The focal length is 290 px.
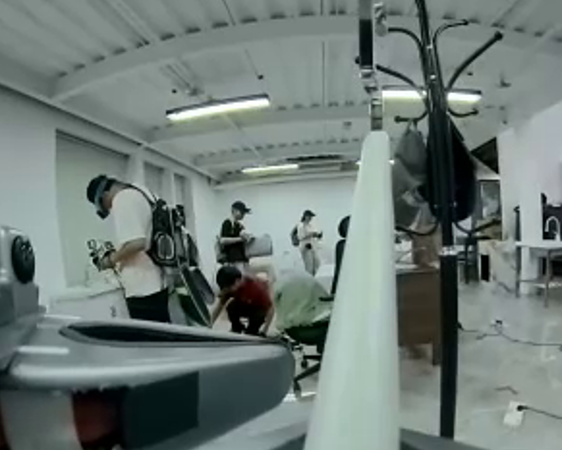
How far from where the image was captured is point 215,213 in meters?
5.644

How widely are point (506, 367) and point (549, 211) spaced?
2.936 meters

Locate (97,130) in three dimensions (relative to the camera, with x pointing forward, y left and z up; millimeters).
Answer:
(3945, 2559, 1351)

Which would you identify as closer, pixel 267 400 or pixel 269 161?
pixel 267 400

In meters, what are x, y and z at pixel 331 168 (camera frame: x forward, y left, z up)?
(5.047, -0.840, 0.982)

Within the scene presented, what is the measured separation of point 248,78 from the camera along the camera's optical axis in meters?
3.437

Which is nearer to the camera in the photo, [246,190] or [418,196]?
[418,196]

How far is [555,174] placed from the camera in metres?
3.554

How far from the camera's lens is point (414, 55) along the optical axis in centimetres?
278.3

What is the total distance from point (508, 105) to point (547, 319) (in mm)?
3246

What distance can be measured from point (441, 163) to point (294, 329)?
159.2 centimetres

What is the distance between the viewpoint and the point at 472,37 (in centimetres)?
218.0

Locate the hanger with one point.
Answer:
(447, 174)

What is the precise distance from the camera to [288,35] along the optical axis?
2.396 meters

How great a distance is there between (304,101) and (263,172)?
1.631 metres

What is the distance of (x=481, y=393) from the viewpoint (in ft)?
4.449

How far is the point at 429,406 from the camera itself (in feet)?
4.544

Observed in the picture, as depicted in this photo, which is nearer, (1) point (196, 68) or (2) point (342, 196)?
(1) point (196, 68)
